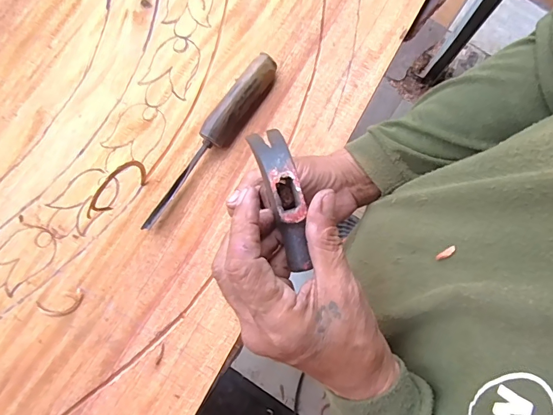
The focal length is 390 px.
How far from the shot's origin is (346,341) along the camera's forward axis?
24.5 cm

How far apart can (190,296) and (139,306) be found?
58 millimetres

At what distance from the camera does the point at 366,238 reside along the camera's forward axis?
377 millimetres

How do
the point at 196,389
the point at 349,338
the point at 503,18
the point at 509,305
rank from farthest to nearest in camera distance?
the point at 503,18, the point at 196,389, the point at 349,338, the point at 509,305

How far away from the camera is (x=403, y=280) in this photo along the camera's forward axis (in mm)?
311

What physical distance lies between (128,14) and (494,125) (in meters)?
0.448

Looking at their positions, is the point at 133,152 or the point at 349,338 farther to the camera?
the point at 133,152

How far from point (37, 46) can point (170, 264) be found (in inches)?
12.96

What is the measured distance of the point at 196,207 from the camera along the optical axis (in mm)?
458

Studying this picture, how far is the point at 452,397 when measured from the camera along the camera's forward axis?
0.860ft

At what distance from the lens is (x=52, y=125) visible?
0.477m

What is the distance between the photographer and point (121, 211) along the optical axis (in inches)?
17.98

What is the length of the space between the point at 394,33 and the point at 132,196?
38.1cm

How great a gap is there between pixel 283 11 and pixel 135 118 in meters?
0.232

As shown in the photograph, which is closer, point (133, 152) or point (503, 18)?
point (133, 152)

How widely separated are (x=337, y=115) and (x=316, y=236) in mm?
263

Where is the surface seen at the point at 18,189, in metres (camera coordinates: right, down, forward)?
(-0.304, -0.022, 0.463)

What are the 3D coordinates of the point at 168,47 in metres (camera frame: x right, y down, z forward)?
(-0.136, -0.202, 0.495)

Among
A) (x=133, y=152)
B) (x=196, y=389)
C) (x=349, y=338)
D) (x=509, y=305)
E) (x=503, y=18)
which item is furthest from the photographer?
(x=503, y=18)

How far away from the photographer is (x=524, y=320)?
21.0 cm

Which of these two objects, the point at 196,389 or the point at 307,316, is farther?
the point at 196,389

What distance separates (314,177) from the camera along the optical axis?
0.385 meters

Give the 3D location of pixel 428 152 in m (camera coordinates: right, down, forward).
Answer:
(0.146, -0.053, 0.378)
